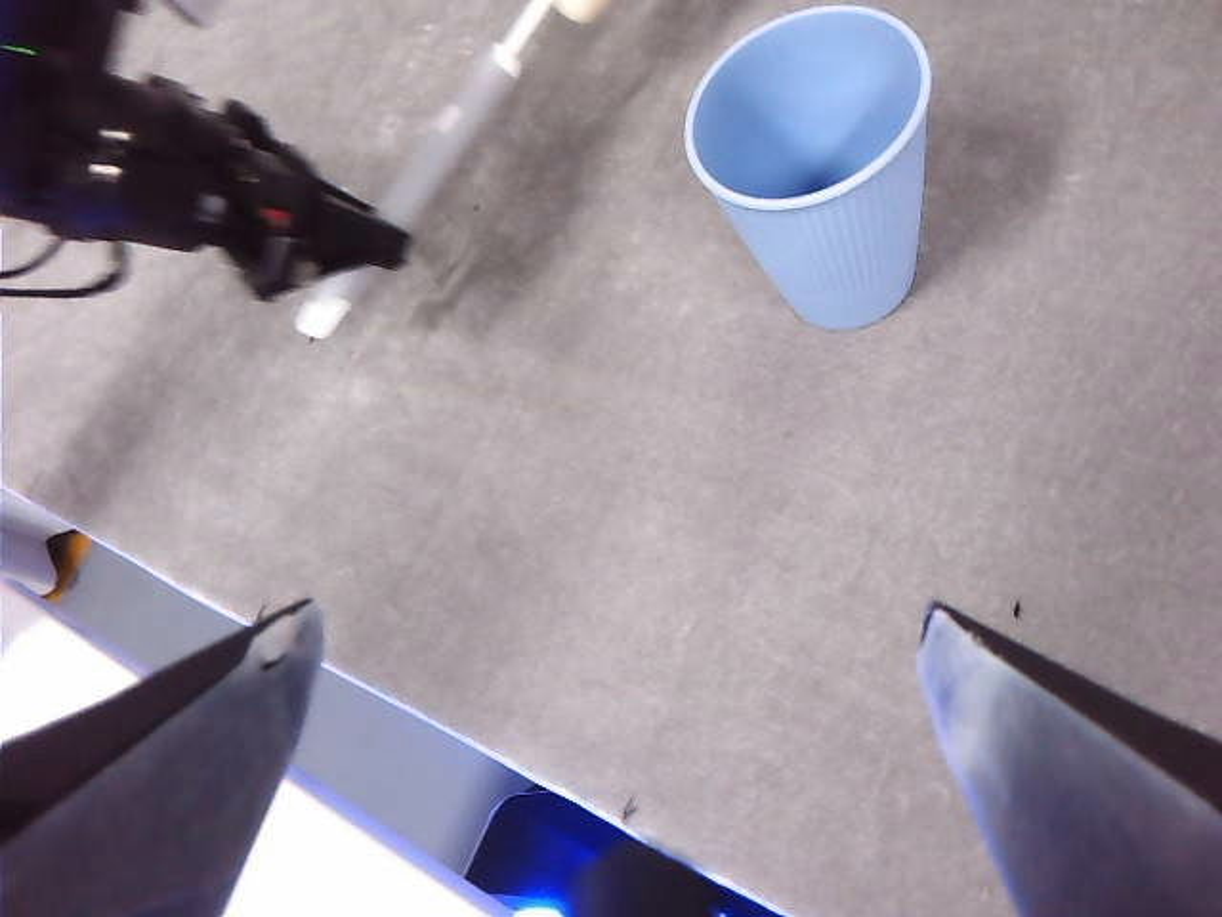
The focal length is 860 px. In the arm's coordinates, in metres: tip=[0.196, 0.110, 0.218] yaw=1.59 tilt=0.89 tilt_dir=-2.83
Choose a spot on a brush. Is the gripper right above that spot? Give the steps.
Brush: at (430, 165)
Going straight down, the gripper lands at: (818, 777)
Gap right in the image ≈ -0.191 m
Gap up in the image ≈ 0.346 m
Image right, in the arm's axes = (cos(yaw), sin(yaw)) = (cos(1.59), sin(1.59)) = (-0.019, 1.000)
Image up, in the arm's axes = (-sin(yaw), cos(yaw)) = (-1.000, -0.019)
Move = gap right × image right + gap up × image up = -0.191 × (-0.019, 1.000) + 0.346 × (-1.000, -0.019) = (-0.342, -0.198) m
Target = tip + move = (0.196, 0.110) + (-0.342, -0.198) = (-0.146, -0.088) m
Length of the move = √((-0.342)² + (-0.198)²) = 0.395 m
Lined up (within 0.02 m)? 0.395 ≥ 0.02, so no
